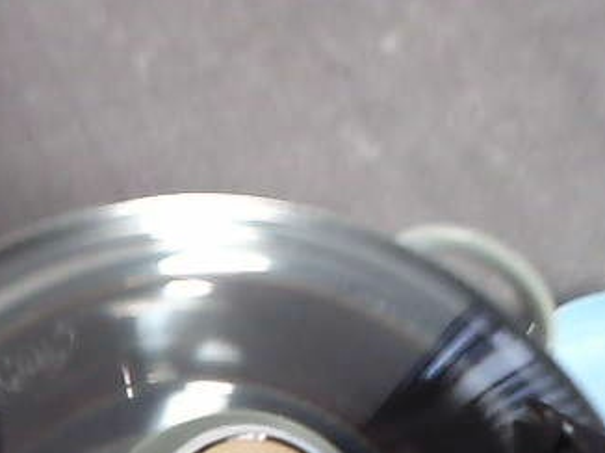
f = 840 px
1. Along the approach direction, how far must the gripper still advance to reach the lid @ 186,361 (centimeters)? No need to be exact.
14 cm
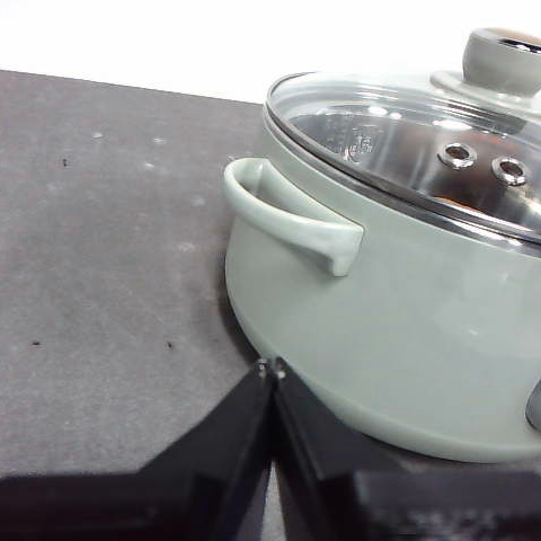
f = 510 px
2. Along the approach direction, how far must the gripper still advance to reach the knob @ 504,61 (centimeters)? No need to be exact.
15 cm
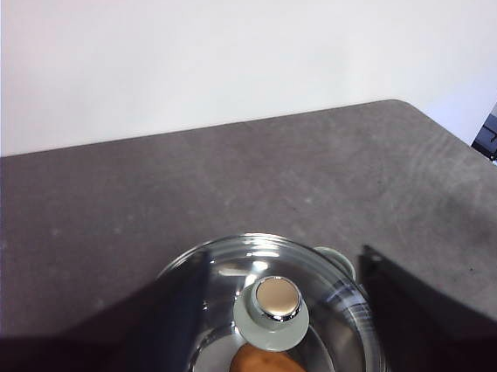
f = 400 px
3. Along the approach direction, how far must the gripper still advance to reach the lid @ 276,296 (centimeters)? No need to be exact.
18 cm
